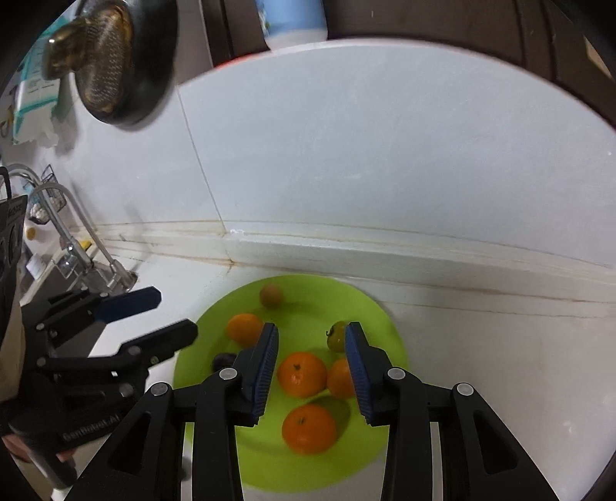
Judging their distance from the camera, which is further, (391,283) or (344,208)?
(391,283)

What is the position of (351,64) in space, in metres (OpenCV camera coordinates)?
(0.031, -0.154, 0.131)

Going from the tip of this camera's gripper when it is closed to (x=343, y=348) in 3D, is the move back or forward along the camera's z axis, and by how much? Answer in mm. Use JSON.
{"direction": "forward", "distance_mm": 66}

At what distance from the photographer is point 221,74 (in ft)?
0.51

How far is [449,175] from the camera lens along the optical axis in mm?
173

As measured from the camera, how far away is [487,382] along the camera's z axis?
0.517 feet

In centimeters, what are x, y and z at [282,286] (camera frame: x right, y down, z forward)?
(-3.1, 2.3, 25.7)

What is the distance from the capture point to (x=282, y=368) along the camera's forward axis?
176 millimetres

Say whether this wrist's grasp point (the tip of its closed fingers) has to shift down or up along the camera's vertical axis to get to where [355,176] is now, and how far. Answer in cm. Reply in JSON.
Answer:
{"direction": "up", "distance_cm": 11.8}

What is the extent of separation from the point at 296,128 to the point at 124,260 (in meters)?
0.45

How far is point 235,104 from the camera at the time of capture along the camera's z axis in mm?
176

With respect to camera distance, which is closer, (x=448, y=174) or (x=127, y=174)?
(x=448, y=174)

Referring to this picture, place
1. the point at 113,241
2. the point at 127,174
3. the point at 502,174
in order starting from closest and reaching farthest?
1. the point at 502,174
2. the point at 127,174
3. the point at 113,241

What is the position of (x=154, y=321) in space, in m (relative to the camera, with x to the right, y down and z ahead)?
(-0.212, 0.076, 0.264)

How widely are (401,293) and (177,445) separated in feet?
0.81

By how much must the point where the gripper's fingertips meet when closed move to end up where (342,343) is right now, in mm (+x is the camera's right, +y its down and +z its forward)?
(26, 30, 65)

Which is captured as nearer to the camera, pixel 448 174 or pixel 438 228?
pixel 448 174

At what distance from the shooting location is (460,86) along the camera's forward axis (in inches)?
4.52

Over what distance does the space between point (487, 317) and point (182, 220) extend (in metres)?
0.42

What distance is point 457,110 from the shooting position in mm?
130

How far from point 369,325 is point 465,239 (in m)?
0.14

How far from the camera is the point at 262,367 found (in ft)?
0.27

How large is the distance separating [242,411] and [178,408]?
0.076 feet

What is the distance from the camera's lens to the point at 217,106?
181 millimetres

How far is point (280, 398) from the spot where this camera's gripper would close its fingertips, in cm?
9.9

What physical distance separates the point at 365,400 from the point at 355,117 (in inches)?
7.58

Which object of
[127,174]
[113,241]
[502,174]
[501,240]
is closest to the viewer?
[502,174]
